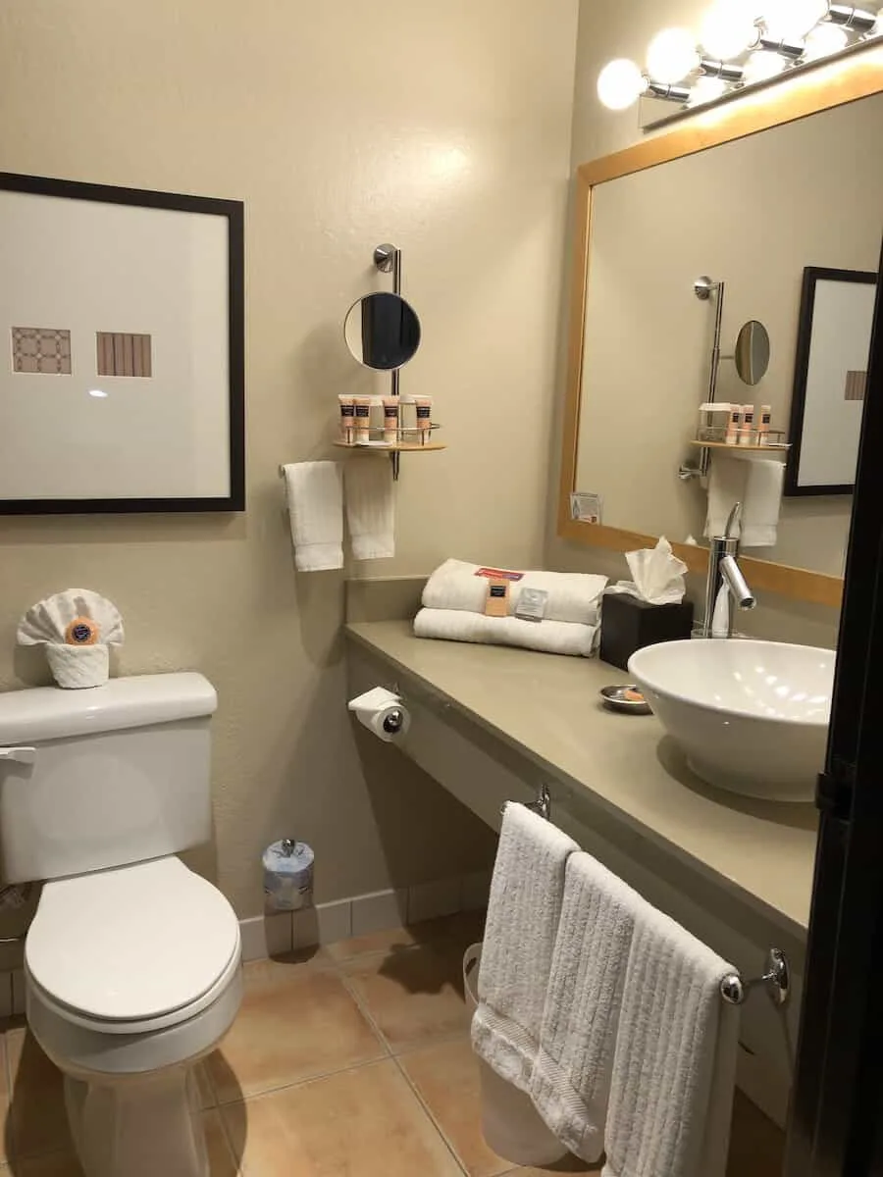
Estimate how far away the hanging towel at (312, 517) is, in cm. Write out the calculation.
Opposite edges: (309, 461), (322, 572)
True span: about 25.0 cm
Span in pixels = sqrt((322 - 309)^2 + (572 - 461)^2) = 112 px
Focal length: about 960 px
Depth = focal length * true span / span in pixels = 960 * 25.0 / 112 = 214.3 cm
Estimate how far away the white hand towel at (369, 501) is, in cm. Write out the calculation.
Opposite edges: (366, 455), (373, 560)
True span: about 24.4 cm
Span in pixels = sqrt((373 - 366)^2 + (560 - 455)^2) = 105 px
Depth = focal length * true span / span in pixels = 960 * 24.4 / 105 = 223.1 cm
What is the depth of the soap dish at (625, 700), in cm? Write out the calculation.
Opposite edges: (600, 700), (648, 703)
True span: about 8.7 cm
Span in pixels = sqrt((648 - 600)^2 + (703 - 700)^2) = 48 px
Depth = focal length * true span / span in pixels = 960 * 8.7 / 48 = 174.0 cm
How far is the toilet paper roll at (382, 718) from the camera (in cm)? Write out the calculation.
Opposite edges: (364, 692), (401, 736)
True span: about 12.3 cm
Span in pixels = sqrt((401 - 364)^2 + (736 - 692)^2) = 57 px
Depth = focal length * true span / span in pixels = 960 * 12.3 / 57 = 207.2 cm
